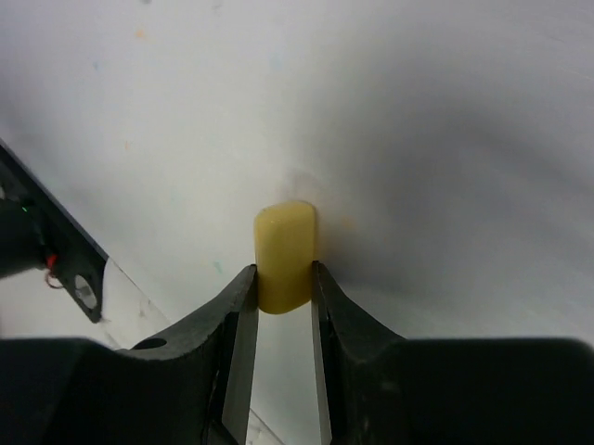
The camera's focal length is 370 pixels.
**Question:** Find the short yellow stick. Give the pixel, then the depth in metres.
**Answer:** (283, 252), 0.134 meters

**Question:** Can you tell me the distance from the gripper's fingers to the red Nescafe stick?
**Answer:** not in the image

